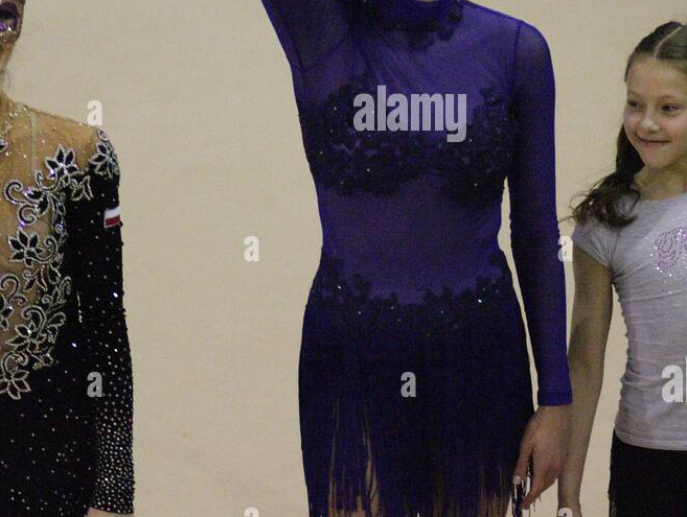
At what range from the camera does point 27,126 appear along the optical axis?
501 cm

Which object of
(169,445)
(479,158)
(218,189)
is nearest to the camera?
(479,158)

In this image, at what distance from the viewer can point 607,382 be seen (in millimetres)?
8149

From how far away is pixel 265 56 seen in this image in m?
11.1

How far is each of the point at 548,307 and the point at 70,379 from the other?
701mm

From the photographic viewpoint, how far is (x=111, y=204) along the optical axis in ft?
16.6

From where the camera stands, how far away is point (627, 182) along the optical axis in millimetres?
5331

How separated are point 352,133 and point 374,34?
0.15 meters

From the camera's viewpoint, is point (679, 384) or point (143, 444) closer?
point (679, 384)

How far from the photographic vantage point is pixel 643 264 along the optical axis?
520cm

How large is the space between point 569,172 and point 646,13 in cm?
178

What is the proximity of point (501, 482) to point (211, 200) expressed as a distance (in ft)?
14.9

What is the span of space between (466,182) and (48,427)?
710 mm

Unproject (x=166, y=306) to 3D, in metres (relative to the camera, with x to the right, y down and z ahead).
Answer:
(-0.44, 0.12, 8.84)

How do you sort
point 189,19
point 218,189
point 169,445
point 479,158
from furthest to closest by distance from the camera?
point 189,19 → point 218,189 → point 169,445 → point 479,158

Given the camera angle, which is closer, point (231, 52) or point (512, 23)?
point (512, 23)

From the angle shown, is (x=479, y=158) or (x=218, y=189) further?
(x=218, y=189)

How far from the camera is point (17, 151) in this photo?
4.97 meters

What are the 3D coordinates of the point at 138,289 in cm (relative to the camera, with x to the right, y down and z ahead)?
(-53, 8, 902)

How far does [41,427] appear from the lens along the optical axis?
508cm

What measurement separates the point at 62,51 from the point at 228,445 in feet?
12.8

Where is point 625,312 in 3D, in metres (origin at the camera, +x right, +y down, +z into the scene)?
(0.43, 0.08, 5.30)

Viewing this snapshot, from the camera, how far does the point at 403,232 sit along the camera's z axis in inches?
196
